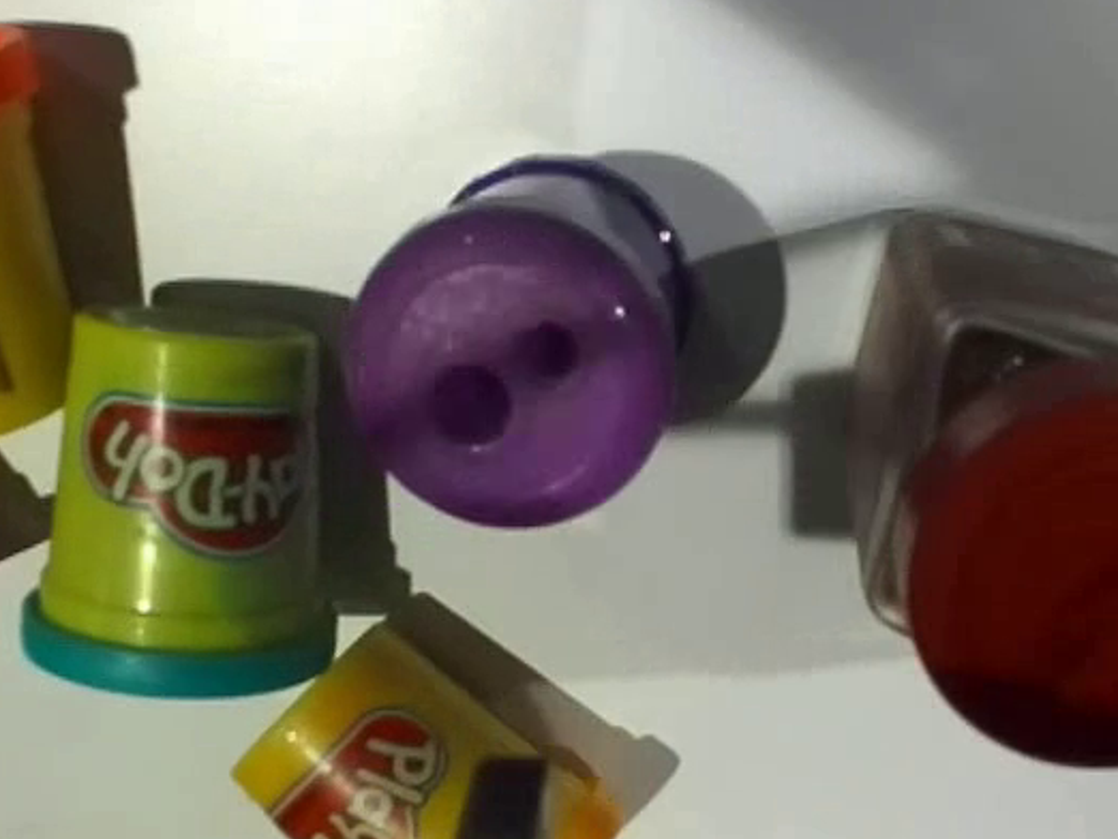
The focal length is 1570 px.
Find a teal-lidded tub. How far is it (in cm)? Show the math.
Position in the image: (185, 506)
Endpoints: (57, 479), (319, 524)
Span in pixels = √((319 - 57)² + (524 - 479)²) = 266 px
Actual span ≈ 4.0 cm
Depth = focal length · actual span / span in pixels = 1570 · 4.0 / 266 = 23.6 cm
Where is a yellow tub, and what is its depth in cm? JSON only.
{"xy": [367, 782], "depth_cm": 26.1}
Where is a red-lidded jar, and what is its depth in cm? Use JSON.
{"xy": [1116, 570], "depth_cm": 16.1}
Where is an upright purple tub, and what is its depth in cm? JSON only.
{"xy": [519, 364], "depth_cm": 21.2}
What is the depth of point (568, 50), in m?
0.251
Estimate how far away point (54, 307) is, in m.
0.247
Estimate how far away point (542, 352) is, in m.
0.212
